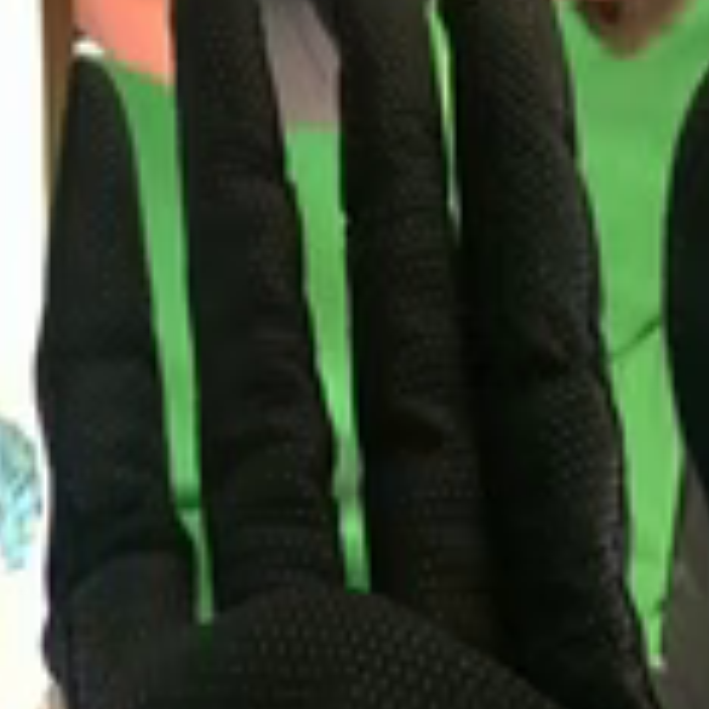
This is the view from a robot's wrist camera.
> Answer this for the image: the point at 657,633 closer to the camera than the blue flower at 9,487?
No.
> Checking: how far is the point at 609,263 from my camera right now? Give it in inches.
About 57.7 inches.
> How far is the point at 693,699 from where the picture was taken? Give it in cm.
It's about 285.4 centimetres away.
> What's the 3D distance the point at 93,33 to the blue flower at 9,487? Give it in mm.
505 millimetres
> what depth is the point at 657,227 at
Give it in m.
It's about 1.459 metres away.
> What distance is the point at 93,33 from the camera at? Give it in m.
Estimated at 0.763 metres.
